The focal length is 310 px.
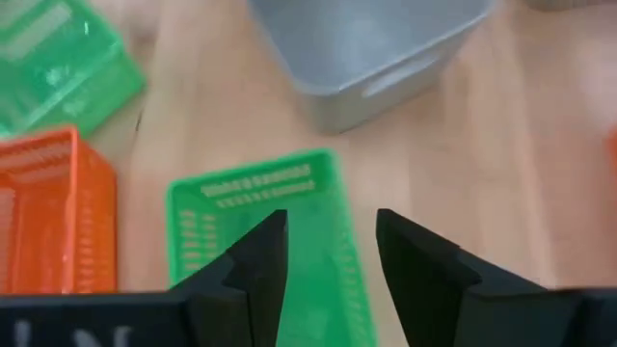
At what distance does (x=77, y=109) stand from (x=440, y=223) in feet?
0.953

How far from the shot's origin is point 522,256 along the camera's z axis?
0.211 m

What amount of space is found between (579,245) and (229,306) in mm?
255

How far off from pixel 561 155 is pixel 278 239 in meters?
0.243

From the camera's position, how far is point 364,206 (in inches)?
9.16

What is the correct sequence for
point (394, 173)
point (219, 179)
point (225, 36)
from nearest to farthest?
point (219, 179) < point (394, 173) < point (225, 36)

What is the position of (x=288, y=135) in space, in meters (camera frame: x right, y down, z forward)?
(-0.016, -0.032, 0.255)

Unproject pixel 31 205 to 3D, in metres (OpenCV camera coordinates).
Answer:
(-0.232, 0.026, 0.260)

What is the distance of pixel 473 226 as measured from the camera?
220 mm

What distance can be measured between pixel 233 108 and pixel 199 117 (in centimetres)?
3.1

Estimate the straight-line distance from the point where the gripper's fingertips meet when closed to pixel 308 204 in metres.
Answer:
0.129

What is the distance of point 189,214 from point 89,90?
5.33 inches

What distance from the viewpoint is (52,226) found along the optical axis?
0.253 m

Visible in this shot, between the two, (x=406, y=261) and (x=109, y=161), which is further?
(x=109, y=161)

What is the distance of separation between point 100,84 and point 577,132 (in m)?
0.367

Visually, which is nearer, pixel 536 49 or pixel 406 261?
pixel 406 261

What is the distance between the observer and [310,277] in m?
0.224

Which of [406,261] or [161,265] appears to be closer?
[406,261]

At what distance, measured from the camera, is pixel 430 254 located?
0.071m

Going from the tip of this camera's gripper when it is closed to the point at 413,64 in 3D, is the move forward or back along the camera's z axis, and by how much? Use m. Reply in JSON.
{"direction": "forward", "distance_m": 0.075}

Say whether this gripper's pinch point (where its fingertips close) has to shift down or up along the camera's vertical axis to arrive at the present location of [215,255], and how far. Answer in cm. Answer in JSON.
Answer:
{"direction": "down", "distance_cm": 4.1}

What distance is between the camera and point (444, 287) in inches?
2.55

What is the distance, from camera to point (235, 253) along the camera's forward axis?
0.233 ft

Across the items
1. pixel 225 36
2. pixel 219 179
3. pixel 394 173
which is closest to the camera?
pixel 219 179

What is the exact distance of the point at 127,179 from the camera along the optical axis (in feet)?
0.861

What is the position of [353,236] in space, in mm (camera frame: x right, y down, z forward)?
(25, 35, 177)

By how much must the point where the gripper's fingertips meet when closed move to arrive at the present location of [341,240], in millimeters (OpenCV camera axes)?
(12, 27, 107)
